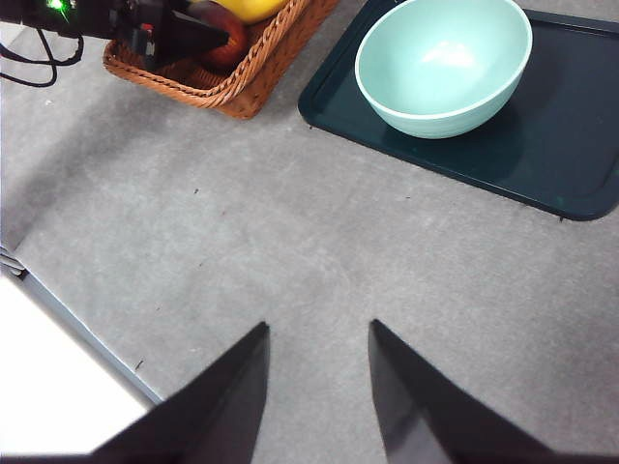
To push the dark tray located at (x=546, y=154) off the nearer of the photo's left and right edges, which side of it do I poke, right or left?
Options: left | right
left
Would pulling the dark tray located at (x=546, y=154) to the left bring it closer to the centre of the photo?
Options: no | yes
yes
